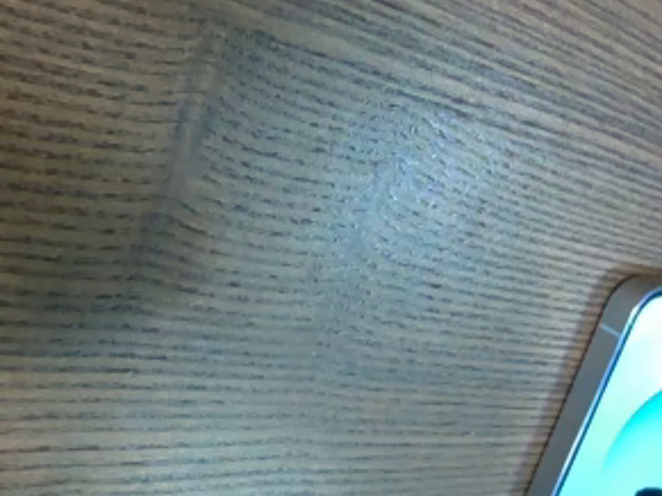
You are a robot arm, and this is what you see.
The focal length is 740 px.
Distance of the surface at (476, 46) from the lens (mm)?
About 123 mm

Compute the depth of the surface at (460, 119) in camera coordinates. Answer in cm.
About 12.7 cm

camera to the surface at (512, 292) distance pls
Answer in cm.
About 15.4 cm

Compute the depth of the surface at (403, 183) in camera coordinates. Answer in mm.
About 125 mm

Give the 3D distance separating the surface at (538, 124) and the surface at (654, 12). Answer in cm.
About 3.4 cm

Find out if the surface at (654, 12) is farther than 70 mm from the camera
Yep

